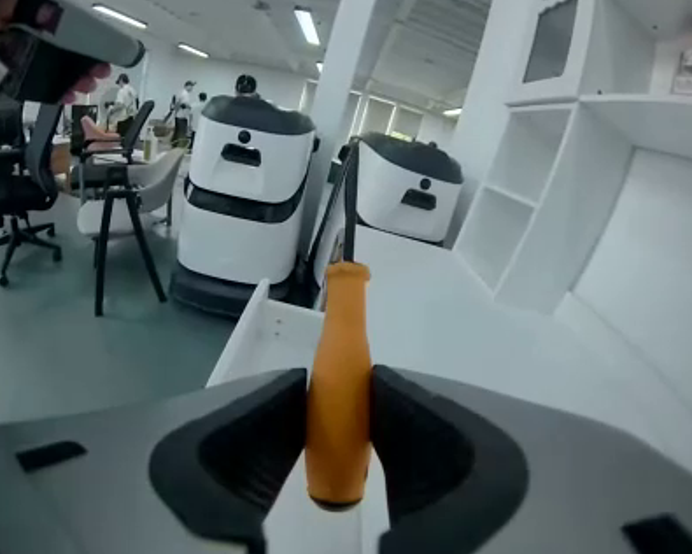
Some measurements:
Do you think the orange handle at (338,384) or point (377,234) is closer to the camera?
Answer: orange handle at (338,384)
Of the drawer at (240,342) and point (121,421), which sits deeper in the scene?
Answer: drawer at (240,342)
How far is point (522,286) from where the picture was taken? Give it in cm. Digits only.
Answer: 59.3
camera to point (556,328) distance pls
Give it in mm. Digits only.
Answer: 564
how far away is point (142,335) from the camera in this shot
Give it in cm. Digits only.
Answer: 103.8
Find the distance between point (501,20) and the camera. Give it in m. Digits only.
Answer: 0.981
